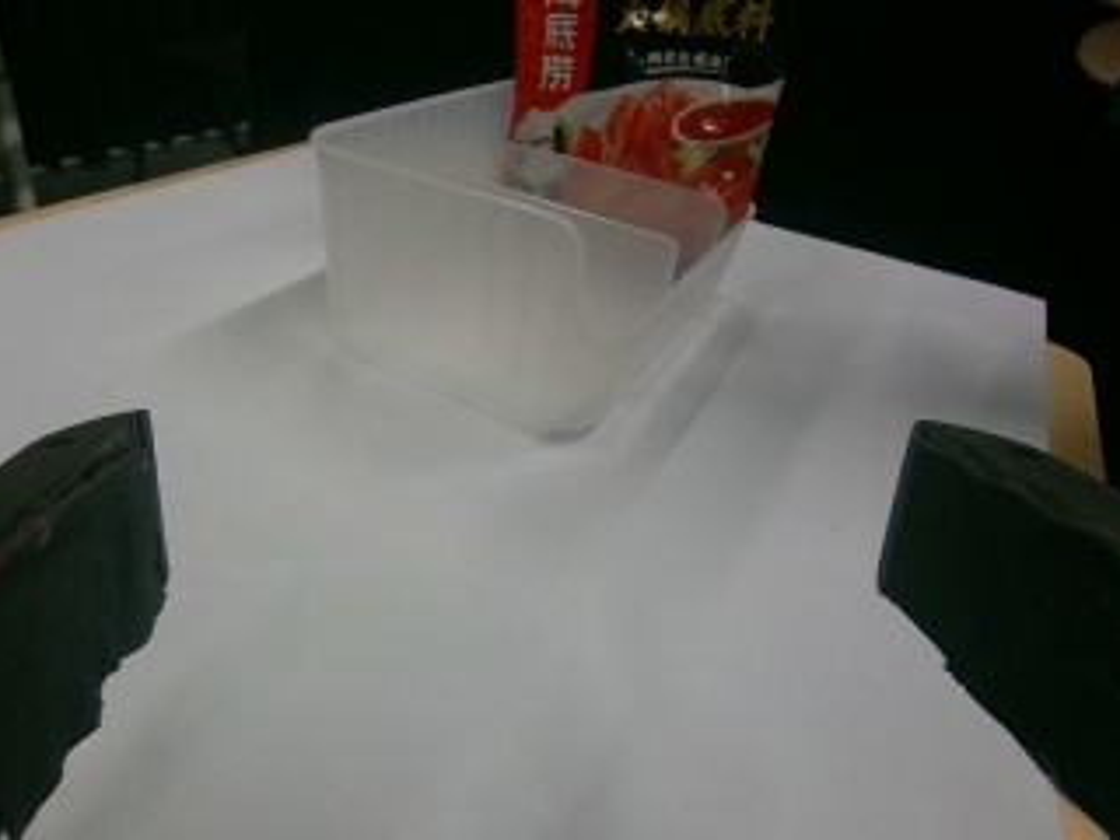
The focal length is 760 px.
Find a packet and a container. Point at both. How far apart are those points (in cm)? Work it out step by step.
Packet: at (645, 75), depth ≈ 39.5 cm
Container: at (509, 299), depth ≈ 27.7 cm
Difference in the image plane ≈ 15.8 cm
Depth difference = 39.5 - 27.7 = 11.8 cm
Straight-line distance = √(difference in the image plane² + depth difference²) = √(15.8² + 11.8²) = 19.7 cm
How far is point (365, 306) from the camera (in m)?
0.320
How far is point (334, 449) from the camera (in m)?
0.287
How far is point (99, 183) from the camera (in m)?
2.199
